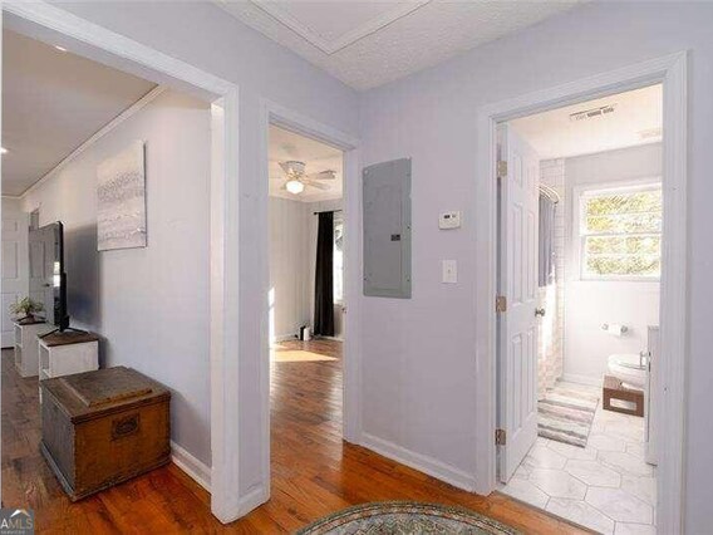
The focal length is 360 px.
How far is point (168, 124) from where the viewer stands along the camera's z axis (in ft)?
7.72

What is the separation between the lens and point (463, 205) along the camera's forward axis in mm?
2084

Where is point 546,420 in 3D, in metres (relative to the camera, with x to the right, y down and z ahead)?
(1.60, 1.28, 3.00)

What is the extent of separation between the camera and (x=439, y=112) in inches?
86.1

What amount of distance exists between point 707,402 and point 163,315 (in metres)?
2.87

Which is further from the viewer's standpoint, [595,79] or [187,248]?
[187,248]

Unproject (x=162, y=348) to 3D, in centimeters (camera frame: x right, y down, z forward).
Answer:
(-131, 55, 242)

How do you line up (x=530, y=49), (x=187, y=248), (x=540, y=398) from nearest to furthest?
1. (x=530, y=49)
2. (x=187, y=248)
3. (x=540, y=398)

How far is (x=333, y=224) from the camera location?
645cm

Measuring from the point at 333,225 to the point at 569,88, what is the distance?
4.94 metres

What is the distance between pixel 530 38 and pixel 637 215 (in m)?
2.85

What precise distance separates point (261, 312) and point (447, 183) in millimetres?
1311

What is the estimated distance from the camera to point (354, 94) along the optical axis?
2534mm

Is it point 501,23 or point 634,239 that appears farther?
point 634,239

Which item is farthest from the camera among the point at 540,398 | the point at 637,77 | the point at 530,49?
the point at 540,398

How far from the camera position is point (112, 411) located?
204 centimetres

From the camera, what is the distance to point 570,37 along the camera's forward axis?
1733mm

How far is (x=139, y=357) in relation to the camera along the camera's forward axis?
2.65 meters

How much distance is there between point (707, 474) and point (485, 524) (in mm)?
943

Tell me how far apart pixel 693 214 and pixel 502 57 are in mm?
1201

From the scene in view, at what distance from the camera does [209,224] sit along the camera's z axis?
204 centimetres

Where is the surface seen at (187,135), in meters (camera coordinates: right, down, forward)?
(-1.04, -0.81, 2.20)

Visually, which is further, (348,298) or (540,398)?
(540,398)
